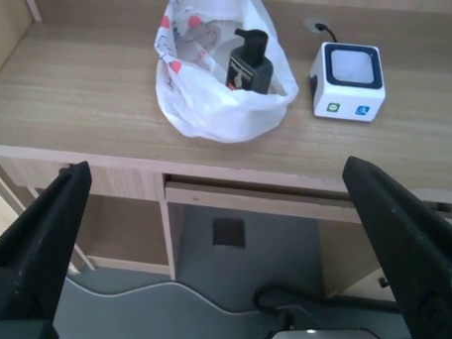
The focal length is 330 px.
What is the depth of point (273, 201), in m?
0.566
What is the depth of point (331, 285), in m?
1.017
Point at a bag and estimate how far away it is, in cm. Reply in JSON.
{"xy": [217, 113], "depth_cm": 43.1}
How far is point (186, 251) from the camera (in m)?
1.153
